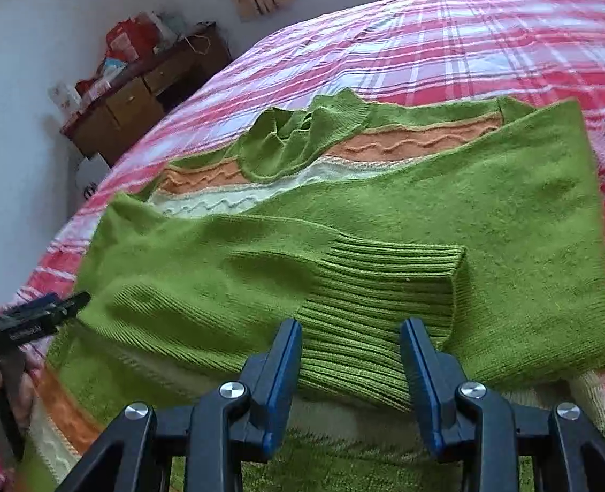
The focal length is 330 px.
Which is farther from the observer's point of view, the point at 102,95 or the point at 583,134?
the point at 102,95

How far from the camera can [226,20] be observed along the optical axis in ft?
5.997

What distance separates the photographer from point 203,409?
0.070 metres

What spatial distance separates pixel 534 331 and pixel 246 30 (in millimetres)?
2364

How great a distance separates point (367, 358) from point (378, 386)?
0.039 feet

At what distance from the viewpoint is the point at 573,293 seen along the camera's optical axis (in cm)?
8.2

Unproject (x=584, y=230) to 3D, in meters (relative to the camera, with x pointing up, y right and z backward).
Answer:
(0.006, 0.111, -0.094)

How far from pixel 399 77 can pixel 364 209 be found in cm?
20.0

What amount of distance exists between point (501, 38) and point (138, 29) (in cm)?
227.3

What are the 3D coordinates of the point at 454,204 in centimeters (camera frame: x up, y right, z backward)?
(1.9, 7.0, -14.0)

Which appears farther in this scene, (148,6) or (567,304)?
(148,6)

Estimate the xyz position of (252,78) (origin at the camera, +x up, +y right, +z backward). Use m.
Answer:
(0.315, -0.103, -0.563)

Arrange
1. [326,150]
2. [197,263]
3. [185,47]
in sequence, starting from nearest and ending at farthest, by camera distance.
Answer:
[197,263]
[326,150]
[185,47]

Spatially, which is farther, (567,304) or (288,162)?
(288,162)

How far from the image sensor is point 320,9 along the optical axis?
1.619 meters

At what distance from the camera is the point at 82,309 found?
0.241 meters

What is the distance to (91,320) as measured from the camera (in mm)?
201

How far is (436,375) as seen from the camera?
0.258 ft

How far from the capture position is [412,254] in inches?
4.92

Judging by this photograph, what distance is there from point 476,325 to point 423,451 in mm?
47

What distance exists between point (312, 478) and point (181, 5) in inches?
104.05

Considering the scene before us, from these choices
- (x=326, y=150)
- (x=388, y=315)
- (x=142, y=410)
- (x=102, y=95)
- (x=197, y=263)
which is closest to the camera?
(x=142, y=410)

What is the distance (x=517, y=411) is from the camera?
63 millimetres
